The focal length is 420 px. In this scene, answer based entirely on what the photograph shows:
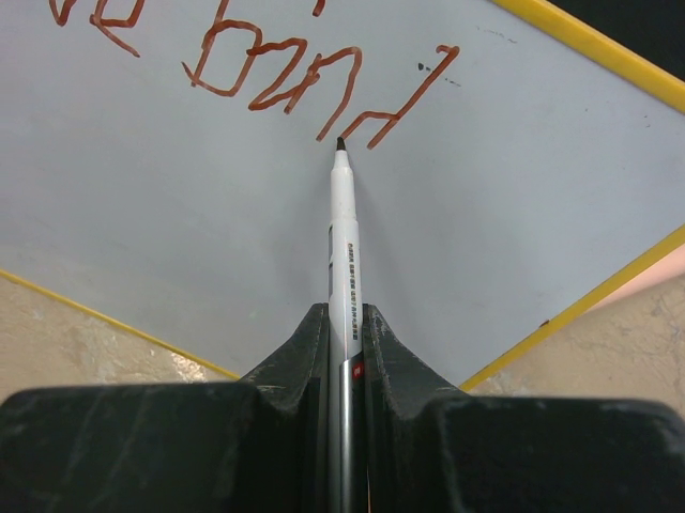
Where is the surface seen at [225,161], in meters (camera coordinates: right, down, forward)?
(-0.052, -0.042, 0.175)

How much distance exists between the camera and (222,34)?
0.460 ft

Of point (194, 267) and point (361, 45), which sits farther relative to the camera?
point (194, 267)

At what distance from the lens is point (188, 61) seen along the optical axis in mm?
149

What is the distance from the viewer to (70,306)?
289 mm

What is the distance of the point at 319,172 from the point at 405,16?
6.4 centimetres

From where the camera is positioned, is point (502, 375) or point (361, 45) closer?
point (361, 45)

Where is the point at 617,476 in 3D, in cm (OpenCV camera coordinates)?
(2.0, 1.6, 3.1)

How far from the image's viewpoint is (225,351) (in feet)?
0.916

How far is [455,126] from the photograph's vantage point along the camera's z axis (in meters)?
0.143

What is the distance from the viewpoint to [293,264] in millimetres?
209

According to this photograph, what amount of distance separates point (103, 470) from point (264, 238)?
0.175m

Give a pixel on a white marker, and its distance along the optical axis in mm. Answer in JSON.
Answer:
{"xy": [345, 246], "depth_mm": 129}

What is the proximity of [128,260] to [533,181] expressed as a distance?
0.212 metres

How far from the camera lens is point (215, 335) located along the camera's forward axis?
0.268 m

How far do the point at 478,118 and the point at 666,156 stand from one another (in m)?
0.062

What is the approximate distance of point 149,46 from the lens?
5.85 inches

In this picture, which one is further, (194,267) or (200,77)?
(194,267)
